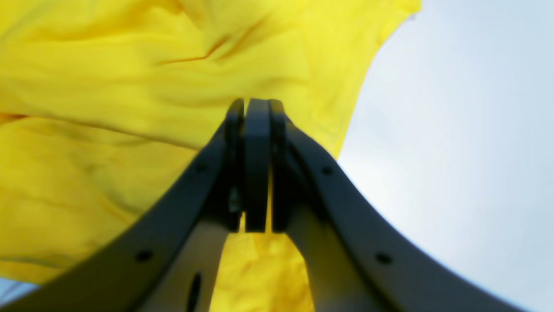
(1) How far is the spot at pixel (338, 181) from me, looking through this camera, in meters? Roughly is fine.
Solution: approx. 0.08 m
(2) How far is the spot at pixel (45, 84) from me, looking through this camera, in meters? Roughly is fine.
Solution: approx. 0.17 m
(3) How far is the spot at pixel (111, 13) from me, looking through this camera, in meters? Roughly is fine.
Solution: approx. 0.16 m
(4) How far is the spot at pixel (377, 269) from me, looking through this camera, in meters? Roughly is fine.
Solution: approx. 0.06 m
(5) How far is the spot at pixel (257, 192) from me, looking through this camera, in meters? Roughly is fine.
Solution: approx. 0.09 m
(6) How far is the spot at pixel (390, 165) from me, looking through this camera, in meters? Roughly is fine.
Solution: approx. 0.18 m
